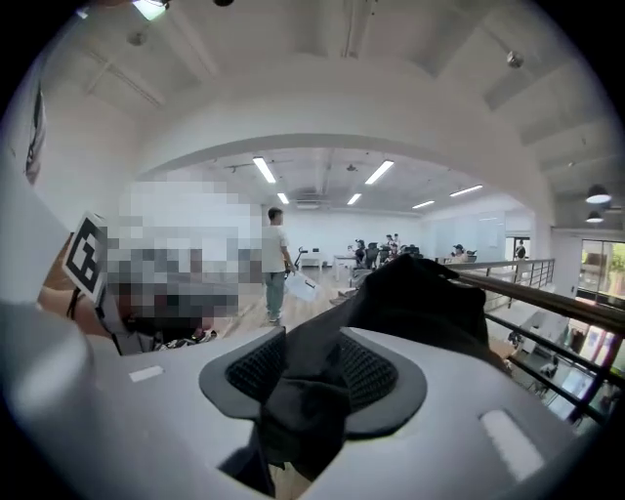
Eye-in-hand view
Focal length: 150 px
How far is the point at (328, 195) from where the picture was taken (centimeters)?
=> Estimated at 574.5 cm.
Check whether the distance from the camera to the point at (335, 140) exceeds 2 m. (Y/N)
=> N
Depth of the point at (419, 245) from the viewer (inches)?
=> Roughly 232.1 in from the viewpoint.
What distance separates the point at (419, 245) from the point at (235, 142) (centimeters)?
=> They're about 741.0 cm apart.
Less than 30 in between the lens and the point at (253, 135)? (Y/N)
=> N
